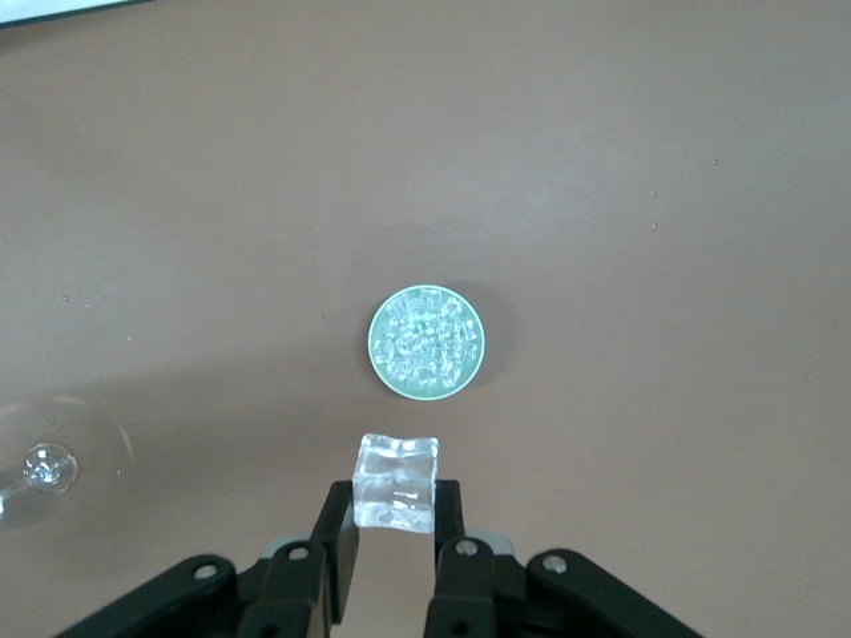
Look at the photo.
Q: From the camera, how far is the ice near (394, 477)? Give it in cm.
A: 15.7 centimetres
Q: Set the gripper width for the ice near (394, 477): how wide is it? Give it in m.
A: 0.025 metres
